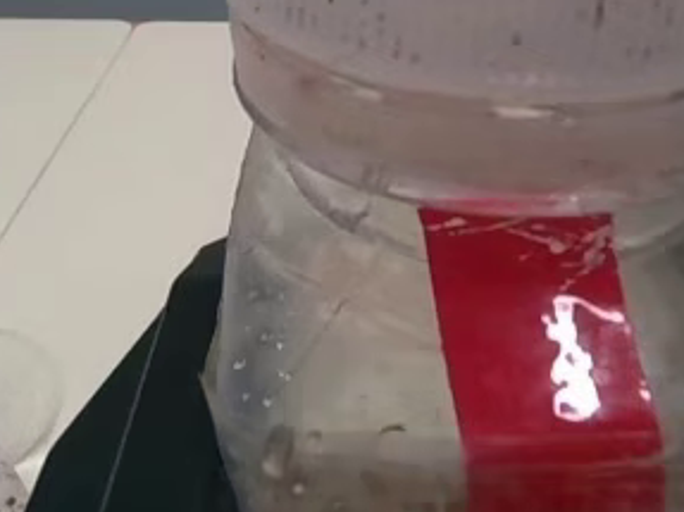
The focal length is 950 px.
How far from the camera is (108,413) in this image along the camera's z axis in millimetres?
69

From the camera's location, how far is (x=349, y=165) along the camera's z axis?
0.199 ft

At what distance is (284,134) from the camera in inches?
2.47

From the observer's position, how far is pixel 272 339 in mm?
65

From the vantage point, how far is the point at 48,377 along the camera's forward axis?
37.2 centimetres

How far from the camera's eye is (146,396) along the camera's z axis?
0.069m

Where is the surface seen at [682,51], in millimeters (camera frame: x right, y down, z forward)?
(20, -12, 54)

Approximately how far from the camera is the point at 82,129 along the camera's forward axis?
0.524 meters

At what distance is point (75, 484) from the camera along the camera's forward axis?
65 mm

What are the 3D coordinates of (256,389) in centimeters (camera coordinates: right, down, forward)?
(-0.6, 0.9, 6.5)

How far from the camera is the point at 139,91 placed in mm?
556

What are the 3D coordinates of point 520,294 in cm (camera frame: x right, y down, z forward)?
(1.1, 0.2, 5.9)
